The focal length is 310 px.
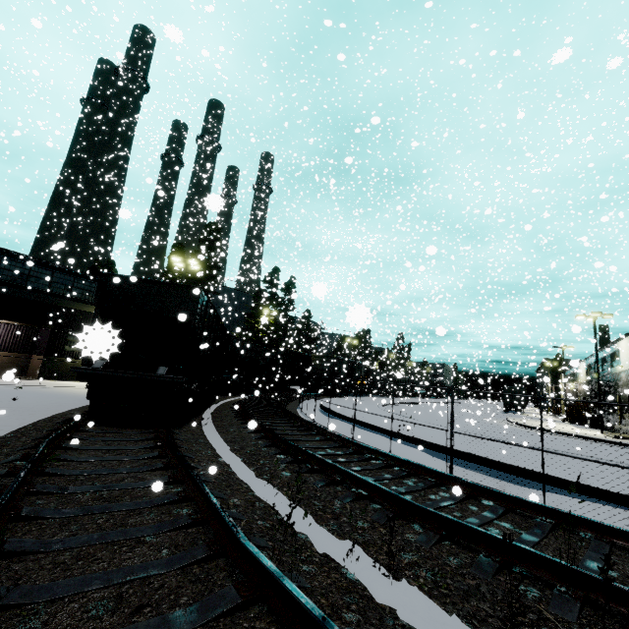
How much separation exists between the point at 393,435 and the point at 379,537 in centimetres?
984

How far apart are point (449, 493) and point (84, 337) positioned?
22.3 feet

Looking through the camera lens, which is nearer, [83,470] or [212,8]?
[83,470]

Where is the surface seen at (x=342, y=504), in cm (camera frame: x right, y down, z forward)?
(44, 297, 492)

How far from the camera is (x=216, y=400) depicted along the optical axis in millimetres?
19469

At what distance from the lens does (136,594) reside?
2.56 metres

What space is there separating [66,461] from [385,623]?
5.66m

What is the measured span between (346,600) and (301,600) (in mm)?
775

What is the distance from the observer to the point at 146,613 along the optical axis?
2.37 m

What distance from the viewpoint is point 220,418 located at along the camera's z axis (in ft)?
41.3

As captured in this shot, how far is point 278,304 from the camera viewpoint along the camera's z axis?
4684 centimetres

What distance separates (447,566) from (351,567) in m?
1.08

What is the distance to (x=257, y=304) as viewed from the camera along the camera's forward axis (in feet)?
142

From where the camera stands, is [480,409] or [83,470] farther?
[480,409]

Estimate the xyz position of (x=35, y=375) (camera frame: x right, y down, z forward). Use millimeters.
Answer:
(-18411, 4059, 20781)

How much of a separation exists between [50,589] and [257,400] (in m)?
19.4

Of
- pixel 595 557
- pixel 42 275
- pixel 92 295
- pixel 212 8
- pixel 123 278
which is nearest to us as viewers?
pixel 595 557

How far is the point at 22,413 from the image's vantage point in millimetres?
9695

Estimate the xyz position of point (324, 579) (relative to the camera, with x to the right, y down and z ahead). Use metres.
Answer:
(0.10, 2.59, 3.08)

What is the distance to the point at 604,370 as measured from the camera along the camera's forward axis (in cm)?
3222

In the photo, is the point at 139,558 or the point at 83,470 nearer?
the point at 139,558

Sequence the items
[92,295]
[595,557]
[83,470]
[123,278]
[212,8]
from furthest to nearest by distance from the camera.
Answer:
[92,295]
[212,8]
[123,278]
[83,470]
[595,557]

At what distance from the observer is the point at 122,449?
258 inches
